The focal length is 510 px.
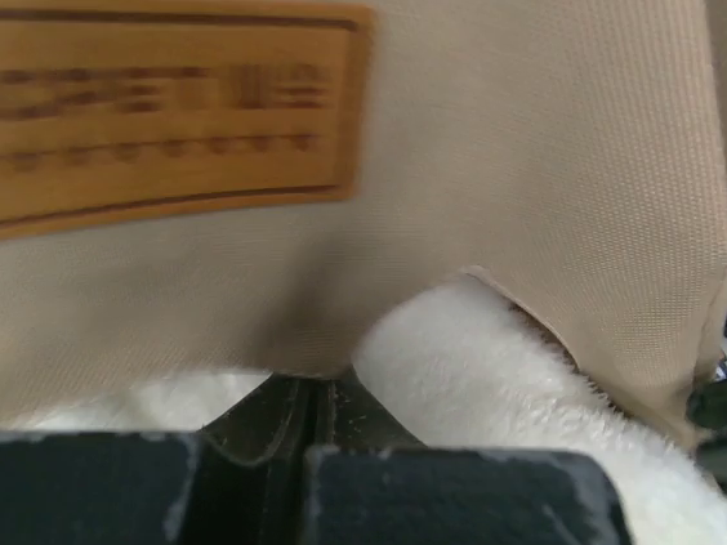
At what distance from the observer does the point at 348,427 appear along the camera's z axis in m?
0.082

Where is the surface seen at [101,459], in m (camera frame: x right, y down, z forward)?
(-0.017, 0.012, 0.032)

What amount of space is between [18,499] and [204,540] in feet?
0.049

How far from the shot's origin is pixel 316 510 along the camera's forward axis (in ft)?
0.102

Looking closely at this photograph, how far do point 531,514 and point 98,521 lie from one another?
2.7 centimetres

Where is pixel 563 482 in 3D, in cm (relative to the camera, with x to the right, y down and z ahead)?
(1.3, 1.4, 3.3)

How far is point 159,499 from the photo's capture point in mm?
31

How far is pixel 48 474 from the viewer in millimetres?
31

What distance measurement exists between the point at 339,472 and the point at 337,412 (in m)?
0.058

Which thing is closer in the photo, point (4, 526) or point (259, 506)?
point (4, 526)

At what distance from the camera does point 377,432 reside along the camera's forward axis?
80mm

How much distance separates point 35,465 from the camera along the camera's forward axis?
0.032 metres

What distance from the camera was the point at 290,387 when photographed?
102 mm

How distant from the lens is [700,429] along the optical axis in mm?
123

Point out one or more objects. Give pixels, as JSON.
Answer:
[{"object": "pillow", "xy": [487, 363]}, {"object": "tan fabric", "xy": [512, 170]}]

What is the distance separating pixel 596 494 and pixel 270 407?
0.067 meters
